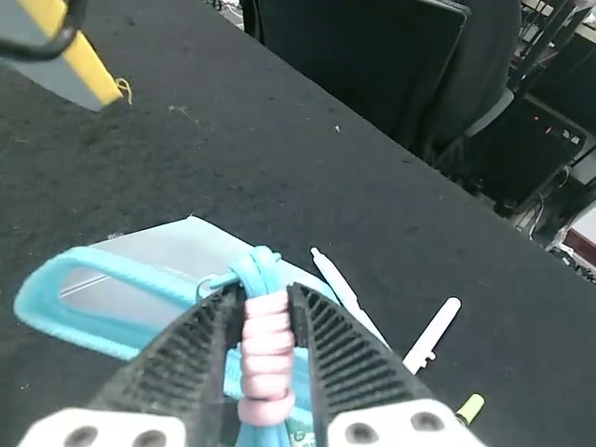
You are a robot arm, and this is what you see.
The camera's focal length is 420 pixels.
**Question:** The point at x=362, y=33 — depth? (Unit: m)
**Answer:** 0.579 metres

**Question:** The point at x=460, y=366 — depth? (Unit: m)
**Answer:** 0.327 metres

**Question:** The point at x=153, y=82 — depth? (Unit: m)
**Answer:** 0.434 metres

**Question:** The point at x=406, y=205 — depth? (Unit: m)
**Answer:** 0.420 metres

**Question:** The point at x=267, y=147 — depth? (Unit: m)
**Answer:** 0.419 metres

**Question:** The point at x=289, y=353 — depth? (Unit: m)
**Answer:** 0.129 metres

